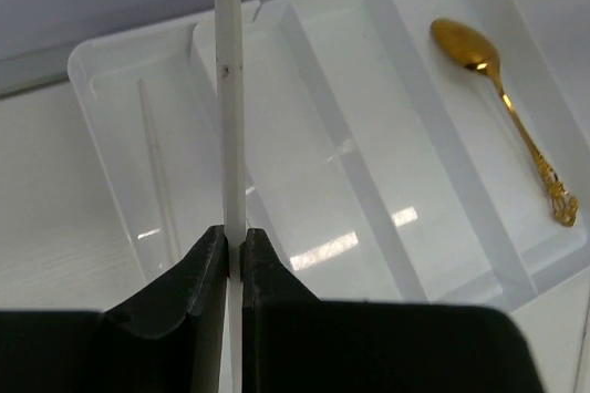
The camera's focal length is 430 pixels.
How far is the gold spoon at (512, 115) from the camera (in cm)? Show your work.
Real span ≈ 18.9 cm
Endpoints: (448, 19), (577, 211)
Apparent span = sqrt((577 - 448)^2 + (211 - 19)^2) = 231 px
Distance from the camera = focal length * real span / apparent span = 430 * 18.9 / 231 = 35.2 cm
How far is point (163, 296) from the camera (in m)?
0.087
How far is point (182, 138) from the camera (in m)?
0.303
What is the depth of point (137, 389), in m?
0.052
